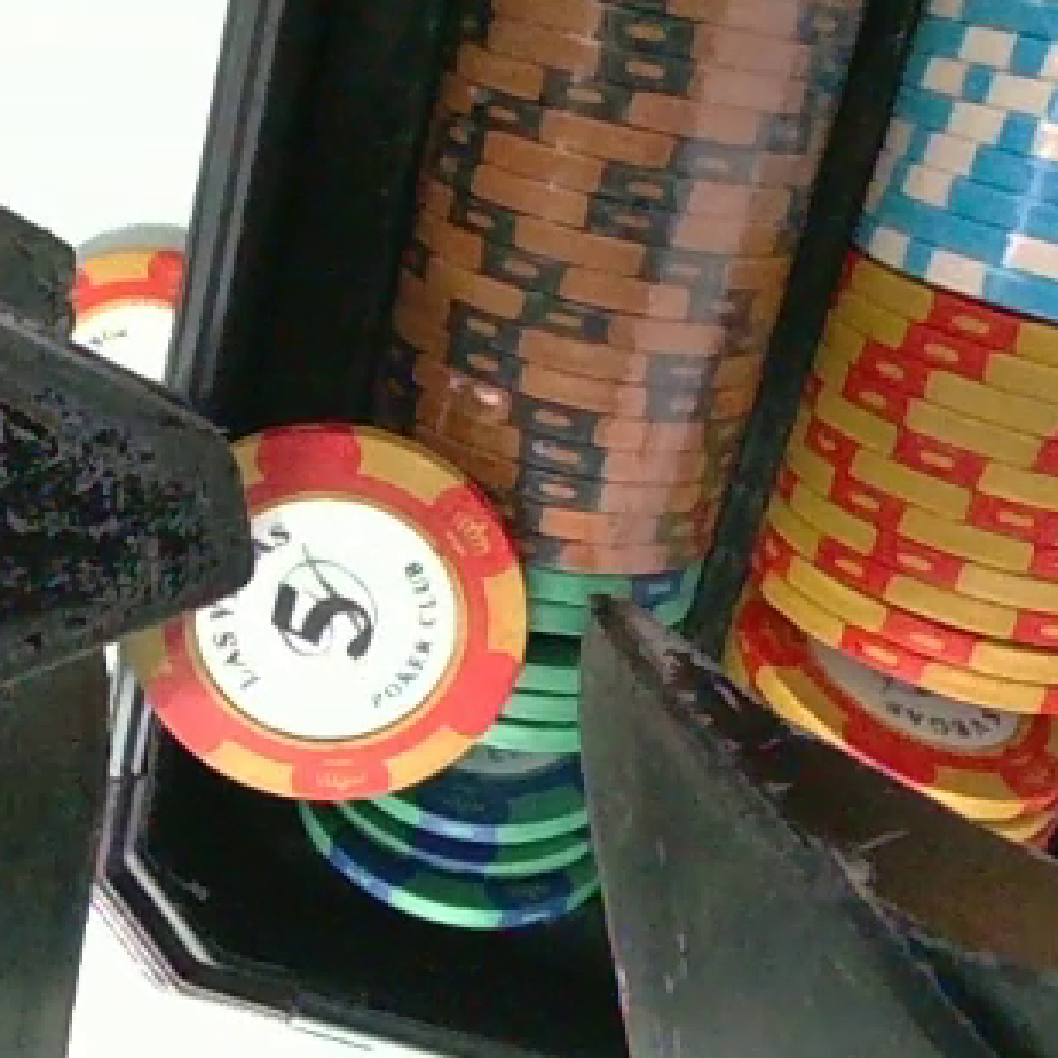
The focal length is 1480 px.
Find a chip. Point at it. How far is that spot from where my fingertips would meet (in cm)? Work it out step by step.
Where the fingertips would meet: pixel (339, 632), depth: about 14.9 cm
Chip: pixel (328, 681), depth: about 14.7 cm
Forward = object depth - fingertip depth = 14.7 - 14.9 = -0.2 cm
Right of the fingertips: about -0.1 cm
Down from the fingertips: about 0.5 cm
Distance = sqrt(forward^2 + right^2 + down^2) = sqrt((-0.2)^2 + (-0.1)^2 + 0.5^2) = 0.5 cm
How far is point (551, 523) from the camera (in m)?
0.146
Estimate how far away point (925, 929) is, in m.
0.068
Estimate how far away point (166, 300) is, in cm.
19.1
